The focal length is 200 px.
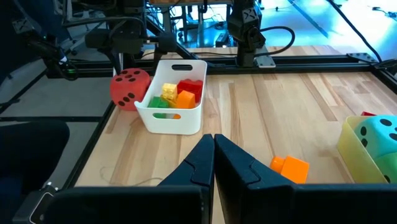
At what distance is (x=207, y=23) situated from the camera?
2.804 meters

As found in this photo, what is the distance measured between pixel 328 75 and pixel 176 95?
0.447m

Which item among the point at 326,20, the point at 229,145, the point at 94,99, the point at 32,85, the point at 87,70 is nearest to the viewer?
the point at 229,145

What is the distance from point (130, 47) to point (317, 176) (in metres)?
0.409

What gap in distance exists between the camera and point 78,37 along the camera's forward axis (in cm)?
296.9

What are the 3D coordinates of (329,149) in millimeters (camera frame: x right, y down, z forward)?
(263, 77, 395)

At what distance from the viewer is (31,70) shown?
97.62 inches

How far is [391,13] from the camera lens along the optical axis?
321.1cm

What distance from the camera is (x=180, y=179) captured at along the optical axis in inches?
2.42

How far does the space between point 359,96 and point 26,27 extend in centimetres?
89.5

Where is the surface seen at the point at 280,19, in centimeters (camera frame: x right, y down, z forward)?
(138.5, -151.6, 332.0)

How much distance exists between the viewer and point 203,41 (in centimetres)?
262.6

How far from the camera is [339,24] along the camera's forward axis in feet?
9.882

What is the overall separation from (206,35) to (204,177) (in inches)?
112.24

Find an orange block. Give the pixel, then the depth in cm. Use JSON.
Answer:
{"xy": [288, 168], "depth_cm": 33.5}

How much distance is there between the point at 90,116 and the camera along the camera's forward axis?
1772mm

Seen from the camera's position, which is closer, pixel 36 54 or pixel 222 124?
pixel 222 124

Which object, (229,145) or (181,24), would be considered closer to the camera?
(229,145)
